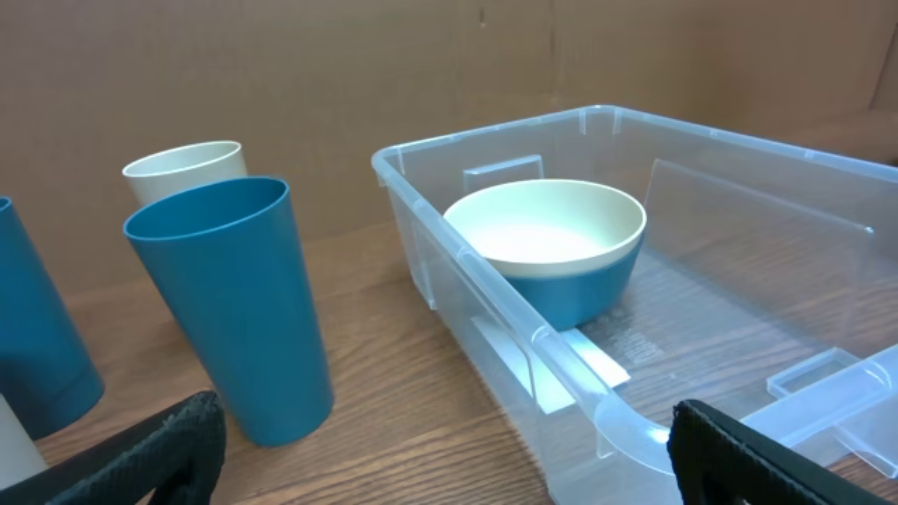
Prompt: Does the container at (749, 324) appear on the left or right relative to the tool tip?
[1] left [2] right
Response: 2

Prompt: Camera-to-container at (749, 324) range?
[1] 71.5cm [2] 36.3cm
Response: 2

Prompt: Tell me the sideways offset of the dark blue tall cup at (213, 237) relative to the end effector.
[1] left 11.9cm [2] right 11.9cm
Response: 1

Prompt: The dark blue tall cup at (213, 237): still ahead of the fingertips after they advance 26cm in the direction they face?
[1] No [2] Yes
Response: 1

